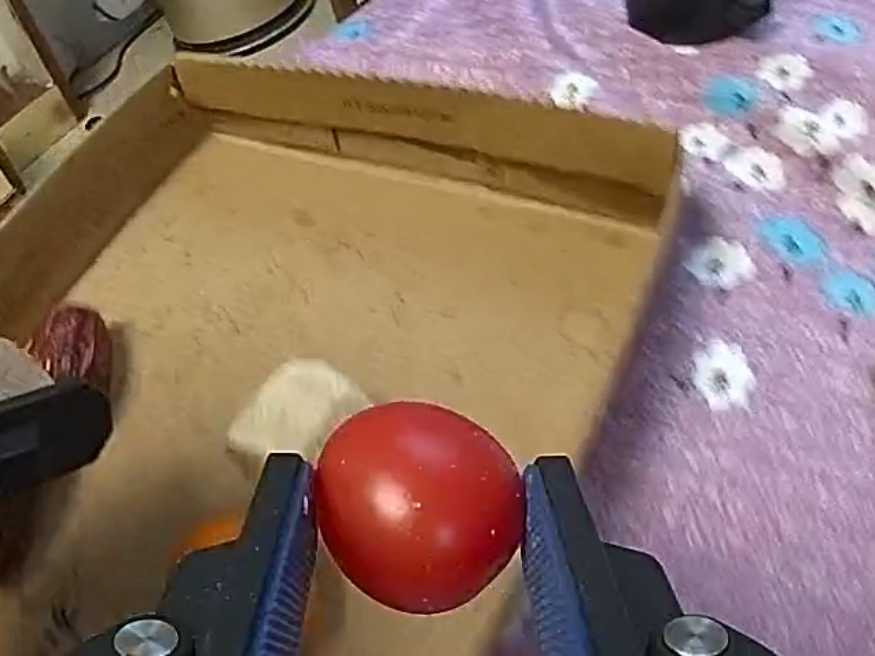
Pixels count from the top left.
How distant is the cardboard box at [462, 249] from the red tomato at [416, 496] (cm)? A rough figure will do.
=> approx 17 centimetres
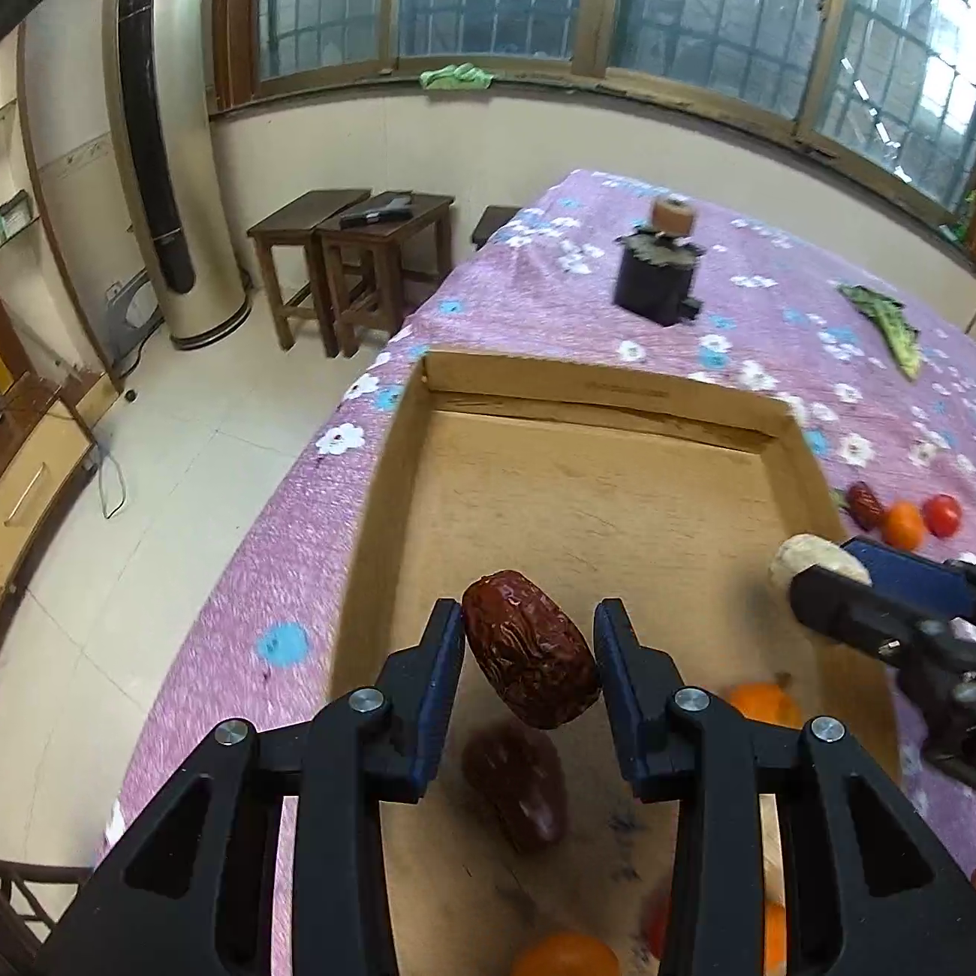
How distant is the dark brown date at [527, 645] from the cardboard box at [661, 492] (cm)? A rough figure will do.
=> approx 14 centimetres
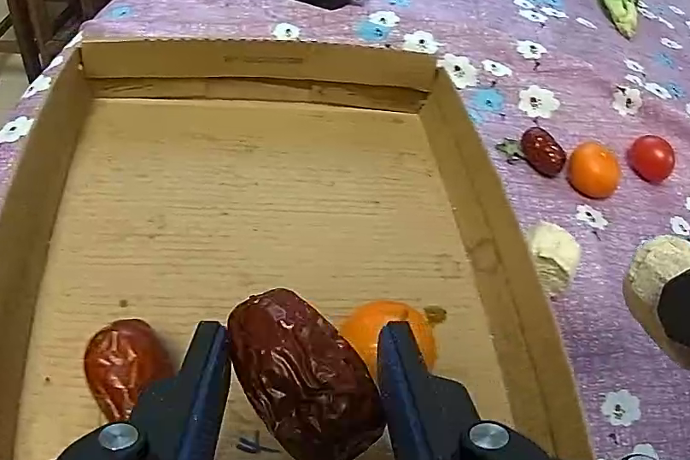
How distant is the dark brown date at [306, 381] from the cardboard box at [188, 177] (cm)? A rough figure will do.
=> approx 16 centimetres
